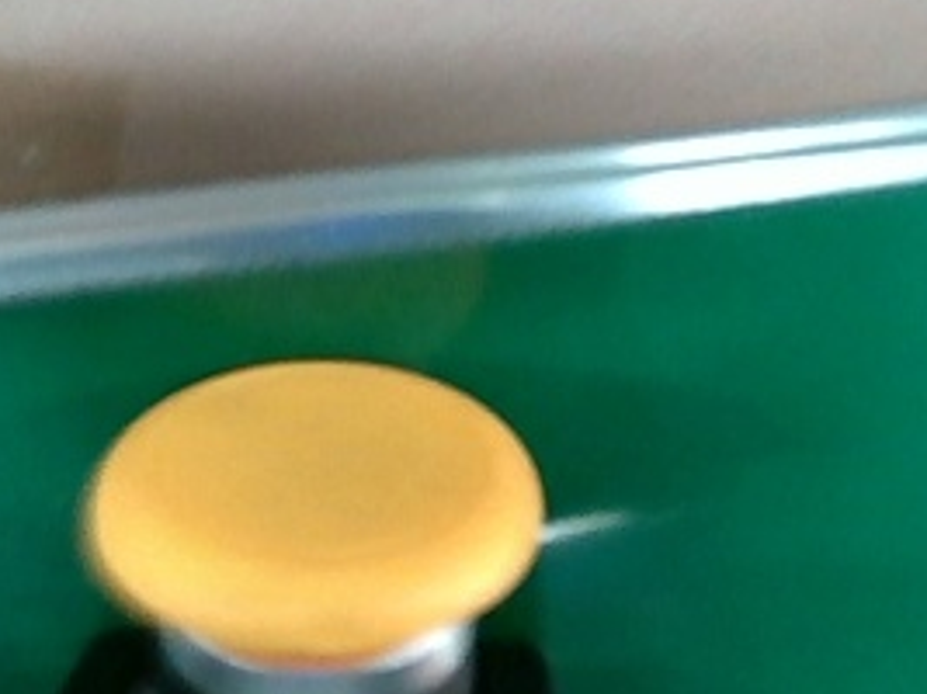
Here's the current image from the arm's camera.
Determine the physical width of the yellow-capped button.
A. 20 mm B. 29 mm C. 63 mm D. 43 mm
Answer: D. 43 mm
Tell me how far into the scene the yellow-capped button sits, measured from the camera.
A. 180 mm B. 125 mm
Answer: B. 125 mm
